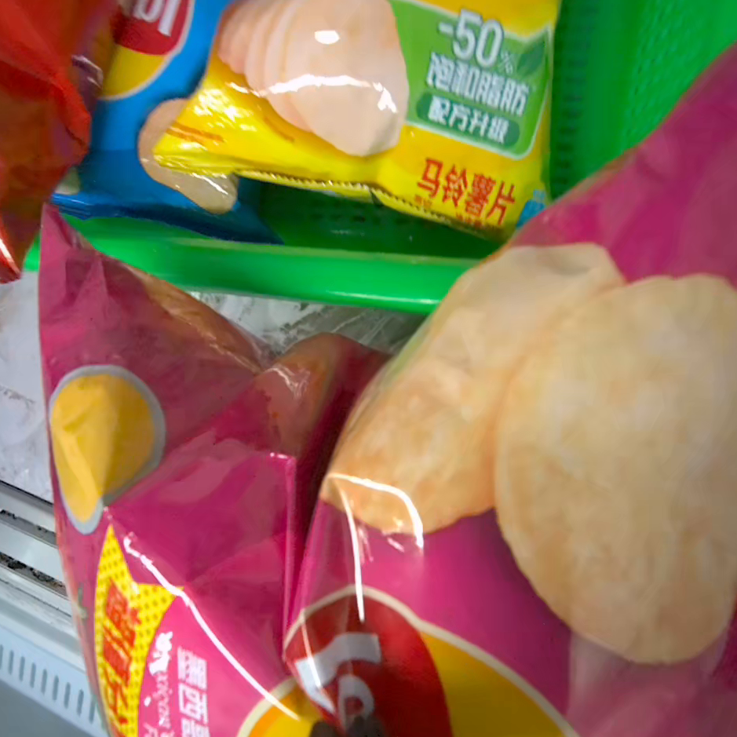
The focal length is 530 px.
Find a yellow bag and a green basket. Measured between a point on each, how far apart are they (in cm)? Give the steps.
Yellow bag: pixel (373, 88), depth ≈ 18.4 cm
Green basket: pixel (341, 264), depth ≈ 18.1 cm
Difference in the image plane ≈ 5.9 cm
Depth difference = 18.4 − 18.1 = 0.3 cm
Total distance = √(difference in the image plane² + depth difference²) = √(5.9² + 0.3²) = 5.9 cm
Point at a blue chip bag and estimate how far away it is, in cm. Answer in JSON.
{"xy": [169, 23], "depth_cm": 22.3}
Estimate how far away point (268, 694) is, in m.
0.090
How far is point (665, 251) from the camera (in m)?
0.076
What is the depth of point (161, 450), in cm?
11.5
